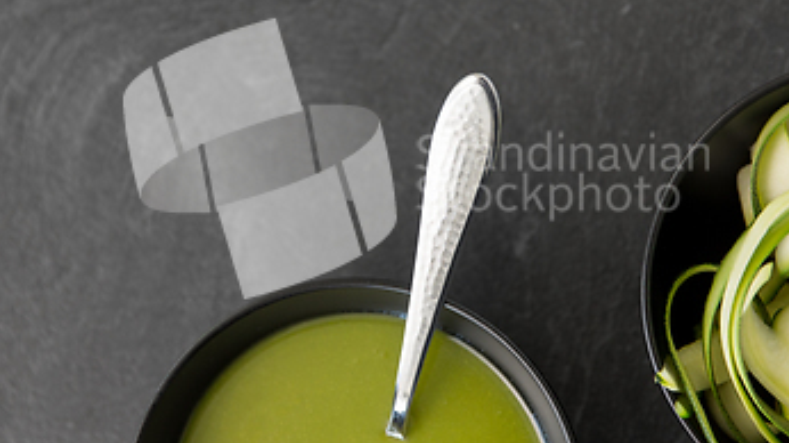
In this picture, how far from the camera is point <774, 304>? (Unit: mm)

531 mm

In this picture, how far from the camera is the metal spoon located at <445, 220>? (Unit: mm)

504 mm

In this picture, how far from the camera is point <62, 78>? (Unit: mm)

608 mm

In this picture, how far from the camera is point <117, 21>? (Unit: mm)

608 mm

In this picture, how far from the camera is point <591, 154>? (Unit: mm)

586 mm

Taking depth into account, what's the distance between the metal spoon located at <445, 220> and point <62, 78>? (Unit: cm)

18.2 cm

